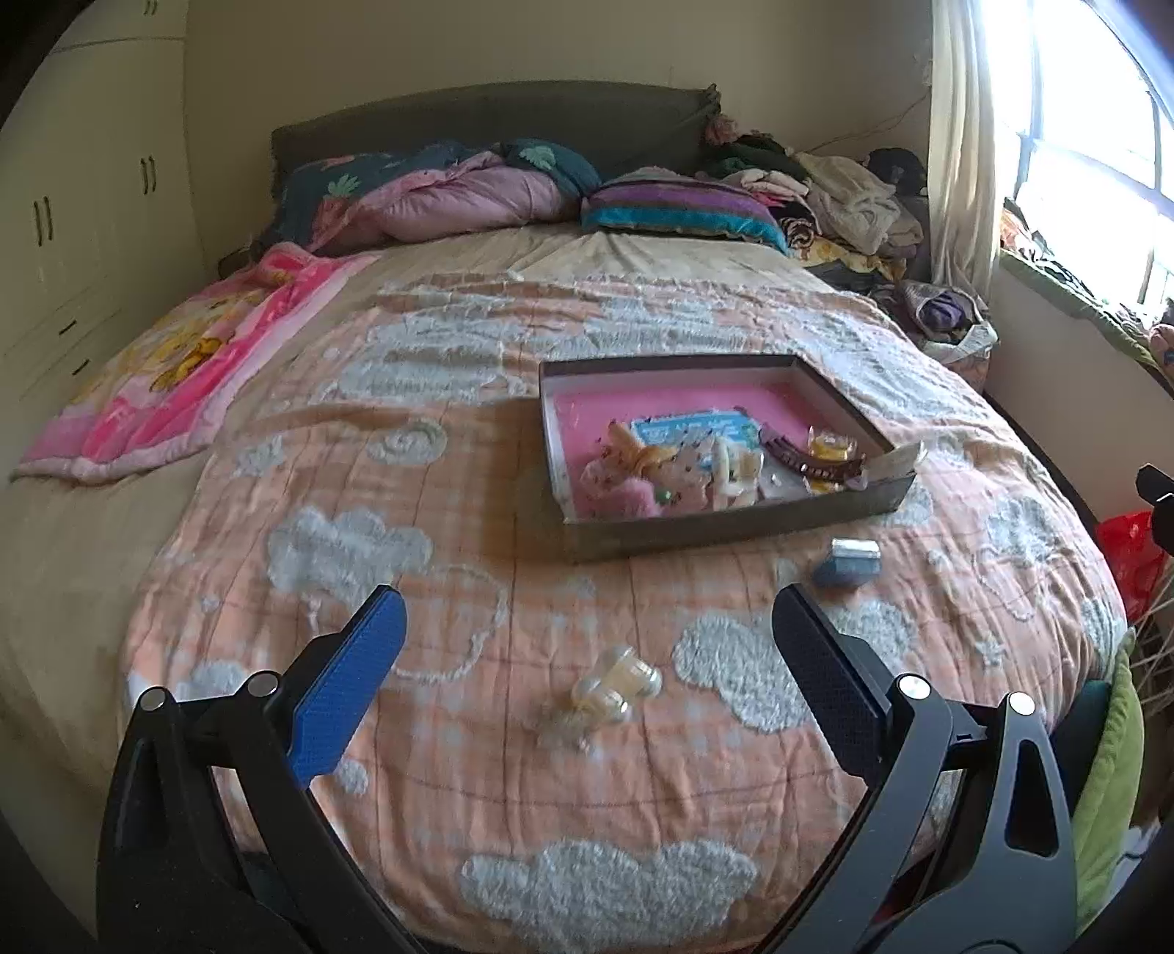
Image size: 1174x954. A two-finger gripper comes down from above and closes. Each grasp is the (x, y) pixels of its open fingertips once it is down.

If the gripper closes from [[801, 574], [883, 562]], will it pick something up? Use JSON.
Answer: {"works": true}

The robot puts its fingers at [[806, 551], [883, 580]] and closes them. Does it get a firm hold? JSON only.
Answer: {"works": true}

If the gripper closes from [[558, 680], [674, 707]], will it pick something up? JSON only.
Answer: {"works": true}

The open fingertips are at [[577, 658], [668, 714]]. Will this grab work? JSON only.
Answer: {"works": true}

